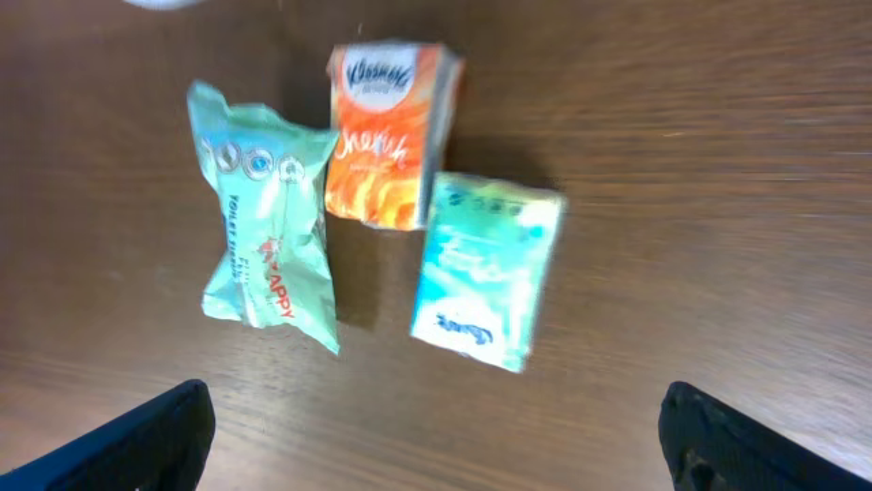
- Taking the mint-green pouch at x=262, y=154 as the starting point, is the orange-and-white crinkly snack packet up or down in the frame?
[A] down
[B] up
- [B] up
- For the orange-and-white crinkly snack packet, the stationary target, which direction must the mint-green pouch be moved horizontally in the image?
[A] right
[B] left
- [A] right
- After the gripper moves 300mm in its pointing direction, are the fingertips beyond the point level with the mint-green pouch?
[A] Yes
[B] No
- [A] Yes
